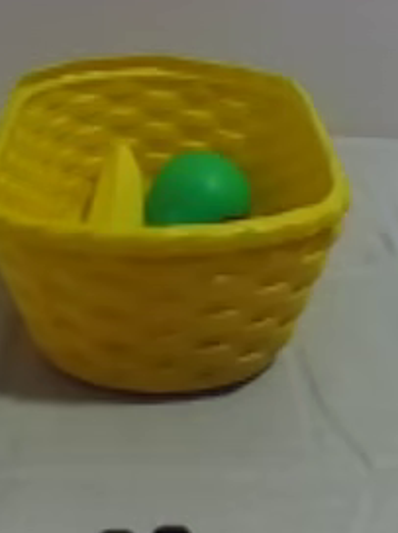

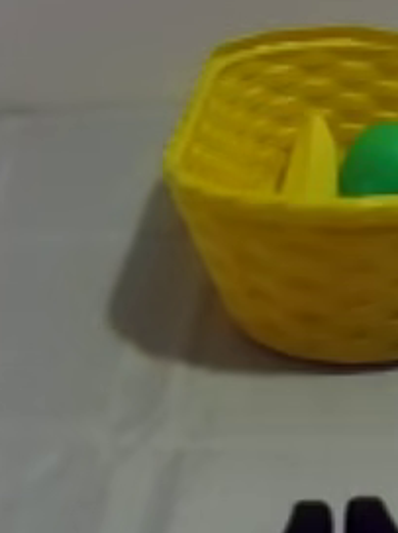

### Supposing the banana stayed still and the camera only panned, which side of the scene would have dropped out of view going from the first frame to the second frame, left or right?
Right

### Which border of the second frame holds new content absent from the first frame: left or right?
Left

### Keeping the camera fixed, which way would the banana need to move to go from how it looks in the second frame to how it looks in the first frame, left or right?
Left

